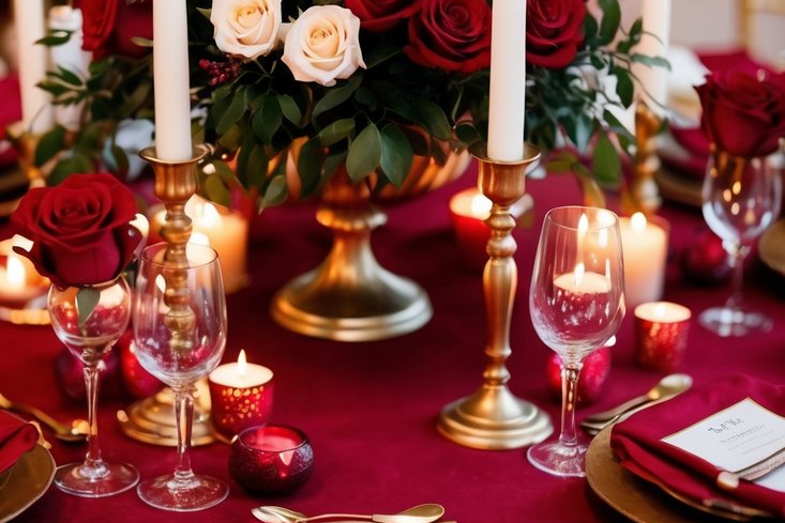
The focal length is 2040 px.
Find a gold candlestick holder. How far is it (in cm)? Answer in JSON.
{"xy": [497, 292], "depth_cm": 144.2}
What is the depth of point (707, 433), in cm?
136.2
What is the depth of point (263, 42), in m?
1.431
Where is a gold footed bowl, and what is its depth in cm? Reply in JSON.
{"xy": [355, 262], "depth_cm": 162.2}
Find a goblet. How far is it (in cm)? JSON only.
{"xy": [575, 313], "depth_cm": 137.6}
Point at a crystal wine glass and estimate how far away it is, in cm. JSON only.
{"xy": [180, 354], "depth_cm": 133.6}
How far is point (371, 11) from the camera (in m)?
1.437
